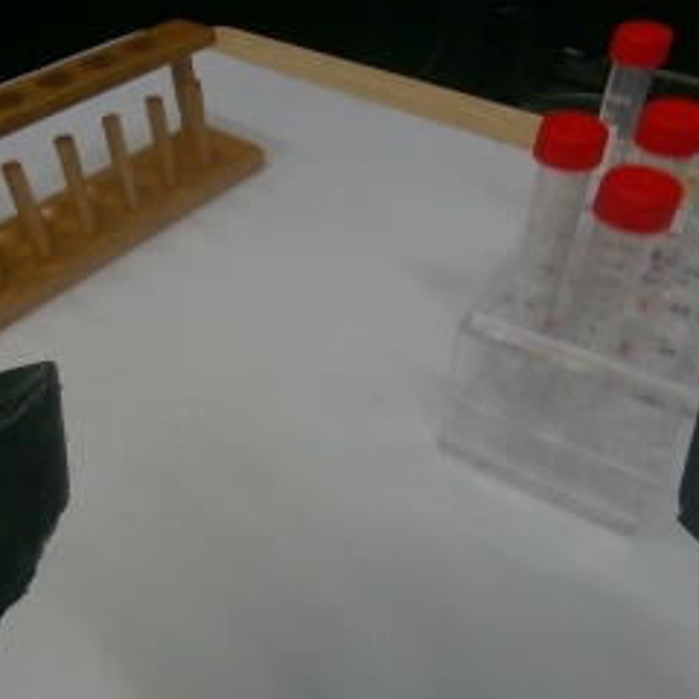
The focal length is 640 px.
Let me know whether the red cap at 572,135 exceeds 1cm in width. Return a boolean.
True
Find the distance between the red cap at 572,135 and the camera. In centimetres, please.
Around 19.1cm
